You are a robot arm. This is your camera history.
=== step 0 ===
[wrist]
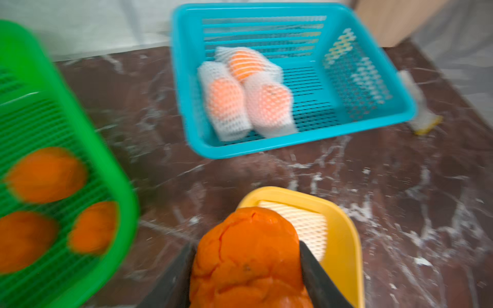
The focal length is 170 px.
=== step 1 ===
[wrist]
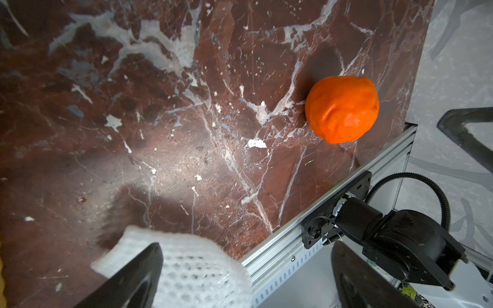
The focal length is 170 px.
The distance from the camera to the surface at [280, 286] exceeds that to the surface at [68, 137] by 22 cm.
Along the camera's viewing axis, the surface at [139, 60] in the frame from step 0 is 36 cm out.
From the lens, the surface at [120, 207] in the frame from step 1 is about 15 cm away.
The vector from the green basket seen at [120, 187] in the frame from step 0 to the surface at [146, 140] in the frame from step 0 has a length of 14 cm.
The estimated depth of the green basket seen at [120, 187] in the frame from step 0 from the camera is 18 cm.
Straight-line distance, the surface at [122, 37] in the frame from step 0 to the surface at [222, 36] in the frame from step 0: 23 cm.
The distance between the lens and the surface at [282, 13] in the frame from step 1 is 17 cm.
